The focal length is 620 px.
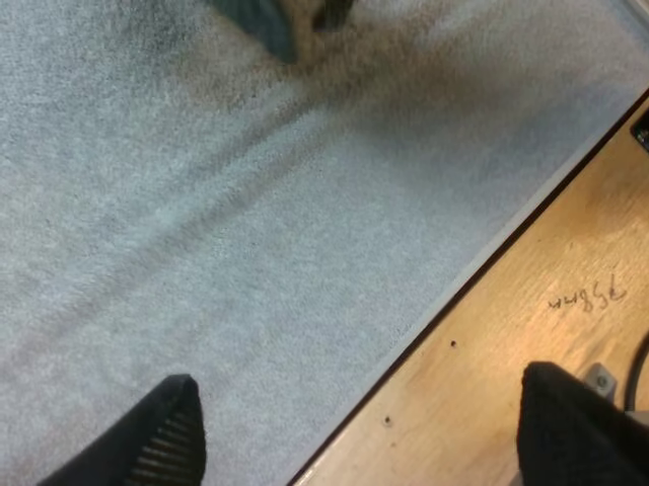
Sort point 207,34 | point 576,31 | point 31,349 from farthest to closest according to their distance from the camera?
point 576,31
point 207,34
point 31,349

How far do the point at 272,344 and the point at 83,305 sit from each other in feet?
0.343

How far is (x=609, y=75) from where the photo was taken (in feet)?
1.709

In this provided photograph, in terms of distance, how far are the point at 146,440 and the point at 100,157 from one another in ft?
1.027

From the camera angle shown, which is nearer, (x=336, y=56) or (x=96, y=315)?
(x=96, y=315)

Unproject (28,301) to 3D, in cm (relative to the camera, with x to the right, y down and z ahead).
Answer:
(-16.3, 2.5, 32.7)

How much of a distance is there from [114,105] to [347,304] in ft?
0.604

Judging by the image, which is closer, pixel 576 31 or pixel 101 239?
pixel 101 239

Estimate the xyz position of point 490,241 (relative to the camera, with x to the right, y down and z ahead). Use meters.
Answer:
(0.104, -0.009, 0.429)

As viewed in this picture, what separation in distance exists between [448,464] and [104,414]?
198 mm

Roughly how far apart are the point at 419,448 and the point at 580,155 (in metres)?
0.262

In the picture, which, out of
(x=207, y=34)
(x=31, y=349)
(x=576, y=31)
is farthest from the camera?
(x=576, y=31)

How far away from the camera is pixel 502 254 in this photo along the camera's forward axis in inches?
16.87

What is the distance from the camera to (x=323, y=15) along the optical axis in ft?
1.429

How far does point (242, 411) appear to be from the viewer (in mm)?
342

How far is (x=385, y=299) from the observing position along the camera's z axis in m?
0.390

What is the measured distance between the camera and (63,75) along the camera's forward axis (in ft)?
1.207

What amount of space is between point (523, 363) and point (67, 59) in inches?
13.49

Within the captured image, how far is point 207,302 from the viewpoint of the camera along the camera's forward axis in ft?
1.163

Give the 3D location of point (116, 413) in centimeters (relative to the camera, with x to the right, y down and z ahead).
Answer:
(-11.6, 8.3, 32.4)

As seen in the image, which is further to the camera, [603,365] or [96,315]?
[603,365]

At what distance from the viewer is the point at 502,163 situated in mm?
453

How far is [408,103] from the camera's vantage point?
441mm
